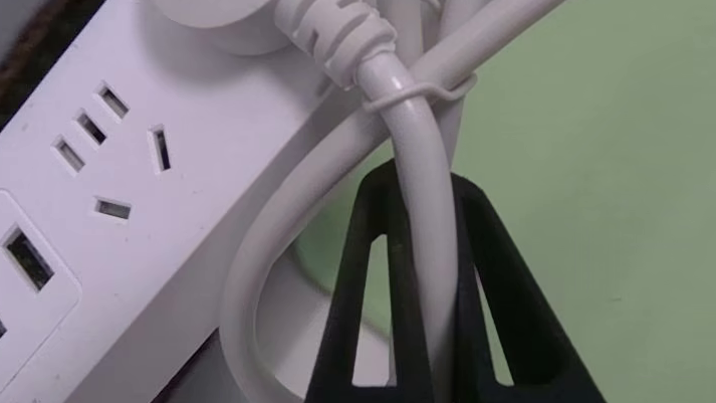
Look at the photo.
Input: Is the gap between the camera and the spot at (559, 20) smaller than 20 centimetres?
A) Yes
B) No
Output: B
